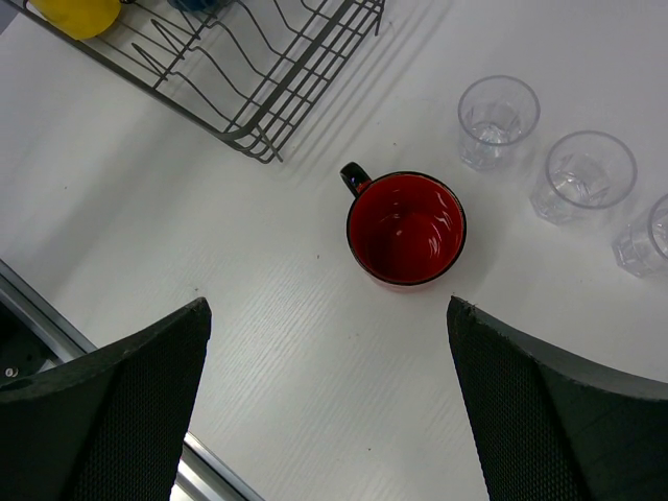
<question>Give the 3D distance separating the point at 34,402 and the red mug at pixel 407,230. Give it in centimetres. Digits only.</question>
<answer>34.4</answer>
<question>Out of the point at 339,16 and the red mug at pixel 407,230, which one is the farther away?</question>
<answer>red mug at pixel 407,230</answer>
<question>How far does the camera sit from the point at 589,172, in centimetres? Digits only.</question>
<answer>34.8</answer>
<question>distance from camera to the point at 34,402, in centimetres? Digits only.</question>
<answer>6.3</answer>
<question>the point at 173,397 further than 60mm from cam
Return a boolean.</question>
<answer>True</answer>
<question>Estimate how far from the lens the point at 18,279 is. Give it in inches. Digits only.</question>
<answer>17.8</answer>
